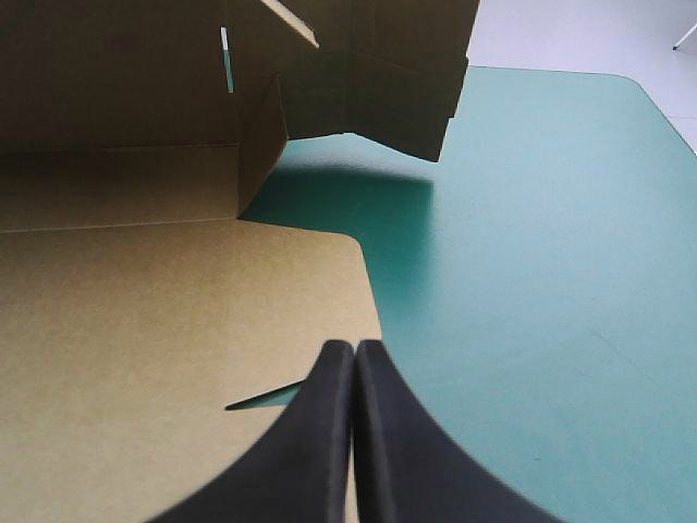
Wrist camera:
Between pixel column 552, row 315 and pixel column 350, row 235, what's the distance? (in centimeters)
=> 15.5
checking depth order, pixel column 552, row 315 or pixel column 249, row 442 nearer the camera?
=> pixel column 249, row 442
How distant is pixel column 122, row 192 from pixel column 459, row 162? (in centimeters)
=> 30.2
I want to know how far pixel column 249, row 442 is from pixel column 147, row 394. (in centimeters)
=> 6.2
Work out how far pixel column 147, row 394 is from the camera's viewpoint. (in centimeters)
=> 28.8
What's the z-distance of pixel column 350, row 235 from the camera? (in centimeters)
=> 41.4
